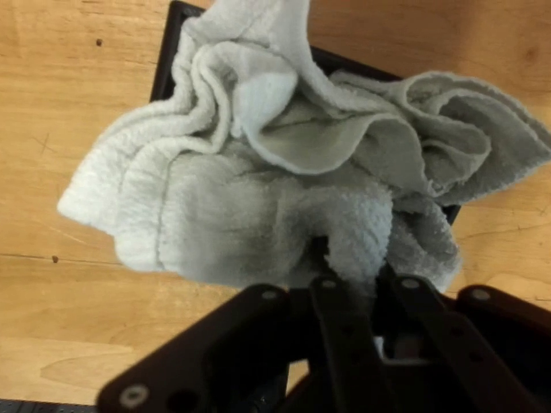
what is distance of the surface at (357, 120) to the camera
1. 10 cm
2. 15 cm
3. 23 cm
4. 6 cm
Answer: 2.
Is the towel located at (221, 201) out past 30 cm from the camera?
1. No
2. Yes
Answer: 1.
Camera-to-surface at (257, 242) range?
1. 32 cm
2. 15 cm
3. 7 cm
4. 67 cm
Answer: 2.
